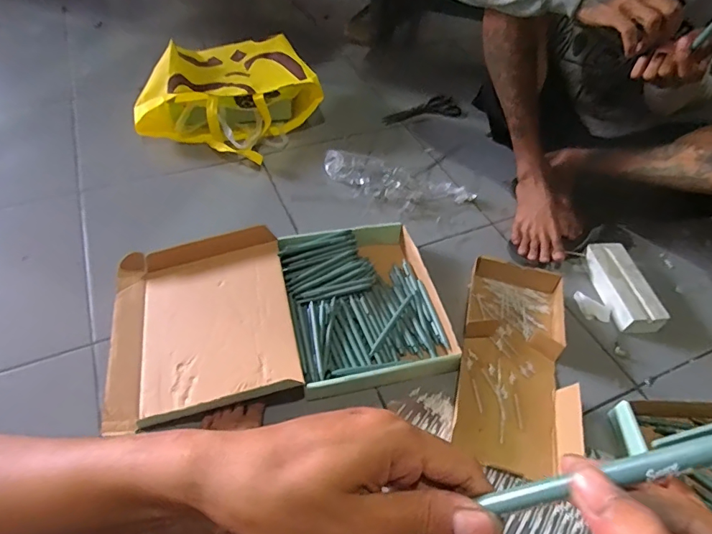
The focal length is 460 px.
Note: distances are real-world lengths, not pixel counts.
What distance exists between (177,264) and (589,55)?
912 mm

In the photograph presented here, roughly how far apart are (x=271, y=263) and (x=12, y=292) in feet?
1.606

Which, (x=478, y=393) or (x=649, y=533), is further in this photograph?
(x=478, y=393)

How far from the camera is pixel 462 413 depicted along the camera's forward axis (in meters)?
0.709

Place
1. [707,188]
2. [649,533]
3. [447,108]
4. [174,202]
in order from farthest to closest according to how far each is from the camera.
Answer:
[447,108]
[174,202]
[707,188]
[649,533]

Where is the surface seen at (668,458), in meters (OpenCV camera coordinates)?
(0.120, 0.074, 0.182)

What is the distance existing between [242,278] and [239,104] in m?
0.538

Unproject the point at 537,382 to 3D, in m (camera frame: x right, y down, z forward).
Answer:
(0.290, 0.186, 0.750)

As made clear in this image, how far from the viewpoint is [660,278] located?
3.135 feet

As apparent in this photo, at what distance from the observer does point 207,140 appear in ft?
3.728

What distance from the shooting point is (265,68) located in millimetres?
1153

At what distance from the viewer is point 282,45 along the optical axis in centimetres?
120.1

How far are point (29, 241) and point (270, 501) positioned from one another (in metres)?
0.914

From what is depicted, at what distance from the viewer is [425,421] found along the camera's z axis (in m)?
0.709

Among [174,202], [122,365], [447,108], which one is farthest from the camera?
[447,108]

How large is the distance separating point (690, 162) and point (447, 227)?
0.440 m

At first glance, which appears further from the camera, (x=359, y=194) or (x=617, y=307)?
(x=359, y=194)

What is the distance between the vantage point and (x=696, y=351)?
84.6 centimetres

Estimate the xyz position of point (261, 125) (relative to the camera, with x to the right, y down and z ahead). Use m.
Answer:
(-0.231, -0.344, 1.085)

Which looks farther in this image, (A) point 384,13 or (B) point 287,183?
(A) point 384,13

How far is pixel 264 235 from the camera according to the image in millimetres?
833

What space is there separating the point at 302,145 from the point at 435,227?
1.337 feet

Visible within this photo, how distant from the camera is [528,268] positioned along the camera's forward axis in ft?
2.839
